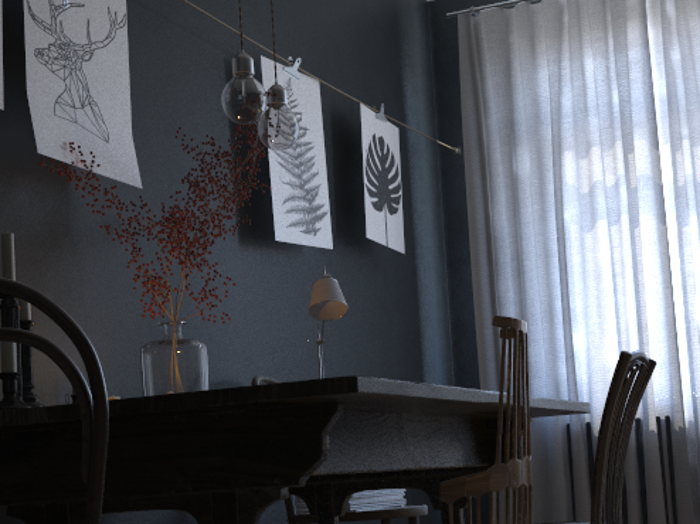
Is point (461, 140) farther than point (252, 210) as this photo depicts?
Yes

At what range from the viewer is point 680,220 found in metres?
5.57

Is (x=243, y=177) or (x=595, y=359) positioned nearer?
(x=243, y=177)

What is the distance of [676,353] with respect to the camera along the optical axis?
217 inches

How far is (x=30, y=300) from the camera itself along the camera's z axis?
2.07 m

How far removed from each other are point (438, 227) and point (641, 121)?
112 cm

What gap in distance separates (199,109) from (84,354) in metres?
2.29

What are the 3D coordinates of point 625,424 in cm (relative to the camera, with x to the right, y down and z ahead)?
(69, 40, 308)

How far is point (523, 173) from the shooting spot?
6002mm

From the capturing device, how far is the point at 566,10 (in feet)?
19.8

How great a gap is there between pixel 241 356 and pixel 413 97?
7.38 ft

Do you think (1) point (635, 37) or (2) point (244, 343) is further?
(1) point (635, 37)

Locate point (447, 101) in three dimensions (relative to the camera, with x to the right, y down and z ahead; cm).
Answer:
(49, -81, 638)

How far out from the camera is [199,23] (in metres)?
4.35

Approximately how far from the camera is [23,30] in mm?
3487

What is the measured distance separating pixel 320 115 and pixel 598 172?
159cm

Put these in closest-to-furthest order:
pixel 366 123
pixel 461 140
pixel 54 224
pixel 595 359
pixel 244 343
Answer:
pixel 54 224, pixel 244 343, pixel 366 123, pixel 595 359, pixel 461 140

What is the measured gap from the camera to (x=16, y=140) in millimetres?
3393

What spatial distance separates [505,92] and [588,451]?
176cm

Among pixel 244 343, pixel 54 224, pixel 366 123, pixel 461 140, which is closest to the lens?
pixel 54 224

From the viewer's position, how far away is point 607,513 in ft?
9.82

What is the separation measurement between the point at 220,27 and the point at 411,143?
5.74 feet

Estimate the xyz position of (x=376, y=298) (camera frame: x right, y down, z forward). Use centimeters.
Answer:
(11, 16, 542)
